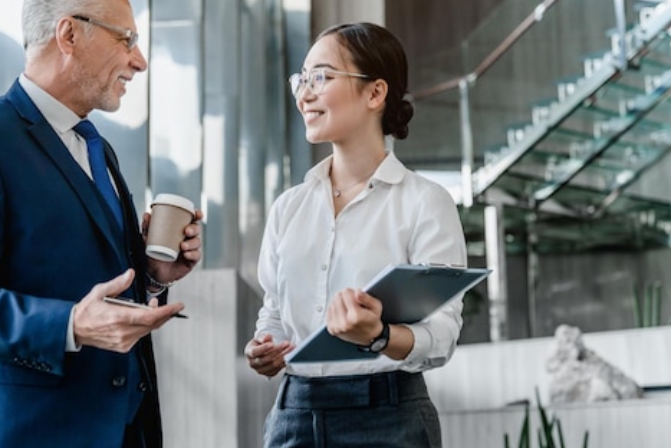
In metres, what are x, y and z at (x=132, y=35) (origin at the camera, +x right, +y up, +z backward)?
(-0.28, 0.26, -1.67)

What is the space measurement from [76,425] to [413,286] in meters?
0.44

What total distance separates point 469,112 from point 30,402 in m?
6.30

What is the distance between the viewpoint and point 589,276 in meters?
7.70

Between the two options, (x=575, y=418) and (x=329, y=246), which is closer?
(x=329, y=246)

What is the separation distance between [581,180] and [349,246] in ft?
19.9

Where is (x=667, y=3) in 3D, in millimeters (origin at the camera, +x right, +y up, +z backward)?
(1993, 1325, -7198)

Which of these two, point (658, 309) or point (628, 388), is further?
point (658, 309)

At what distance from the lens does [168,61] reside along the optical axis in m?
4.13

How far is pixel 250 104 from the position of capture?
5645 millimetres

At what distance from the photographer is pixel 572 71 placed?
25.3ft

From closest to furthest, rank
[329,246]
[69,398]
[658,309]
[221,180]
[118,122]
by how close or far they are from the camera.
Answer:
1. [69,398]
2. [329,246]
3. [118,122]
4. [221,180]
5. [658,309]

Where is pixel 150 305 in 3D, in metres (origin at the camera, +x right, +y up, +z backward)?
(-0.22, -0.10, -1.42)

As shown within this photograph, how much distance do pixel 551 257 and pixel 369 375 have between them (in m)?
6.12

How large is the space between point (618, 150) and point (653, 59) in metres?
0.63

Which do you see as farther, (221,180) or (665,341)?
(665,341)

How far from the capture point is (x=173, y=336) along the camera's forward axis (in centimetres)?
355

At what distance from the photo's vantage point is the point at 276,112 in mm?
6361

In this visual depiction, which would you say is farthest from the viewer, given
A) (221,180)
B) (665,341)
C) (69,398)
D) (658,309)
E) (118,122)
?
(658,309)

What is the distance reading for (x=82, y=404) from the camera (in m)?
1.46

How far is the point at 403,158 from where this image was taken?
7586 mm

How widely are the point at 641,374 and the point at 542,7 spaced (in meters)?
2.84

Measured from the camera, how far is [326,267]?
1.73 metres
